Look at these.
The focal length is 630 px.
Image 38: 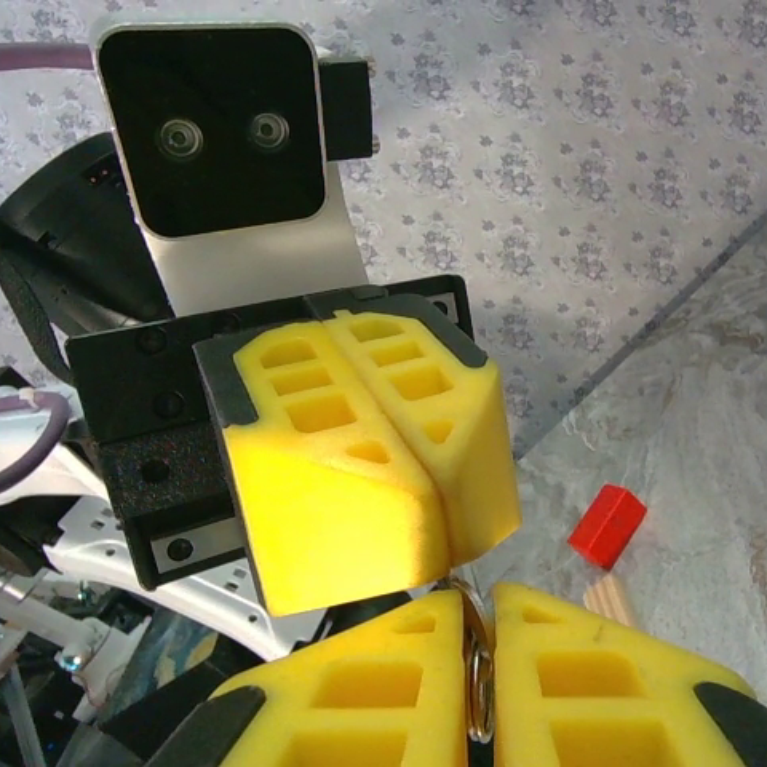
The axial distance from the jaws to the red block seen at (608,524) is 32.7 cm.
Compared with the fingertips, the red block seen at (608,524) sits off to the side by 10.6 cm to the right.
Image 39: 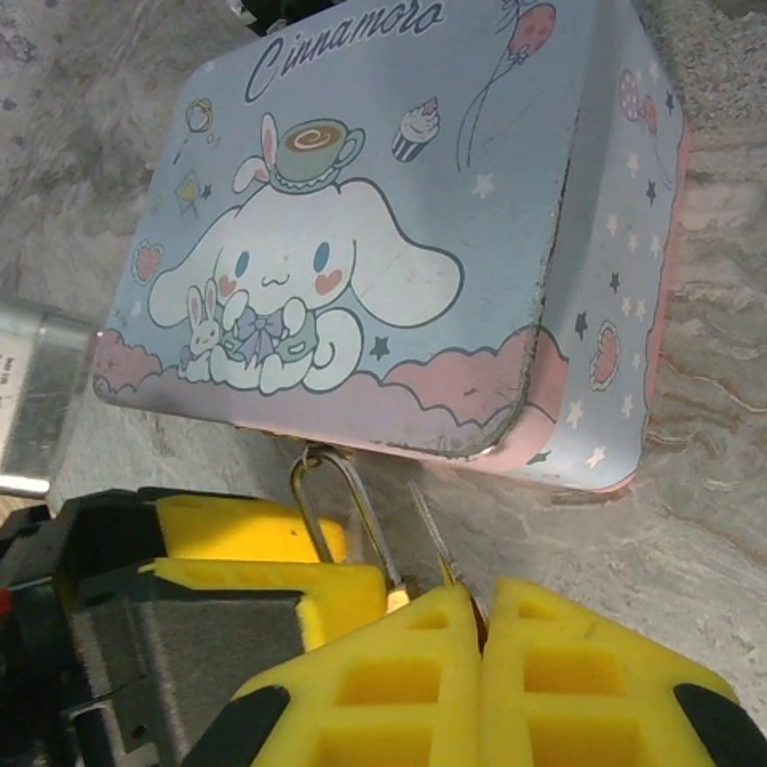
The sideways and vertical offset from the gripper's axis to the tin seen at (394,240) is 1.9 cm to the left and 4.0 cm up.
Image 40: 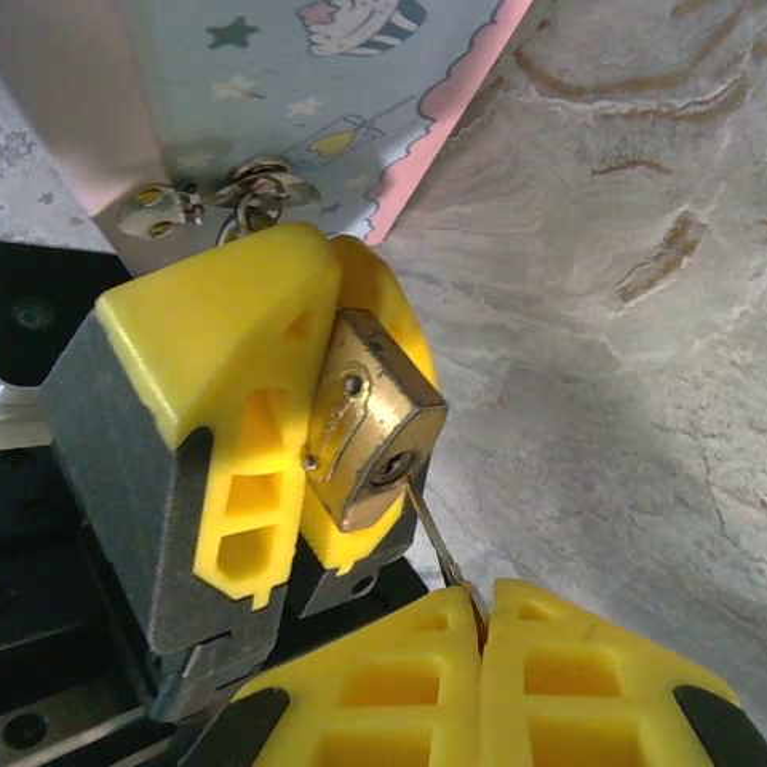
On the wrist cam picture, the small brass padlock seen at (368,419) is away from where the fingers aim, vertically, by 2.4 cm up.
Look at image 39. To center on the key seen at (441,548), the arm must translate left.
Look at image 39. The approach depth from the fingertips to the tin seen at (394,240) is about 7.7 cm.
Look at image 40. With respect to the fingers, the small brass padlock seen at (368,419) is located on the left.
